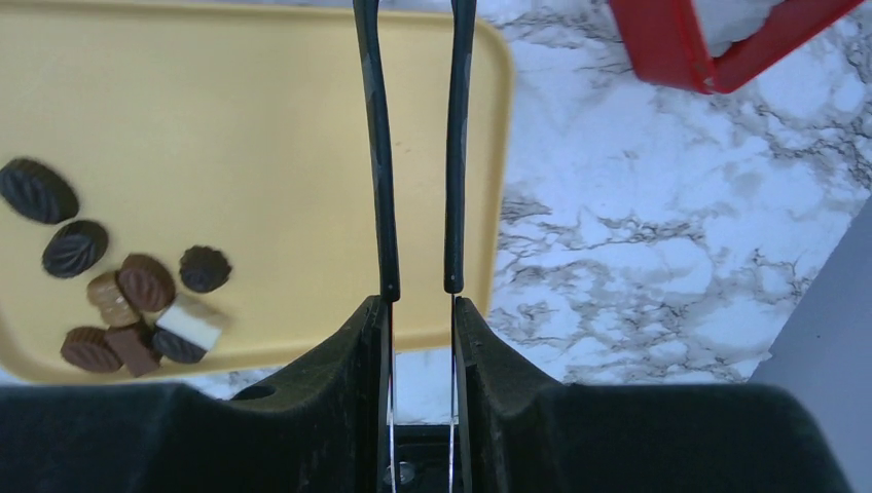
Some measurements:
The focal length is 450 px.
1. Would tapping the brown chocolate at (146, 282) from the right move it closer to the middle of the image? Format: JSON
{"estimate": "no"}
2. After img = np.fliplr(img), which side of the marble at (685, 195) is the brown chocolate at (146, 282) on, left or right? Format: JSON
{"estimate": "right"}
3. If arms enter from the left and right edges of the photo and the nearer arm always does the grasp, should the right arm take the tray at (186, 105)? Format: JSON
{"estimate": "no"}
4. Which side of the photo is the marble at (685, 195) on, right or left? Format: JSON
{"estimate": "right"}
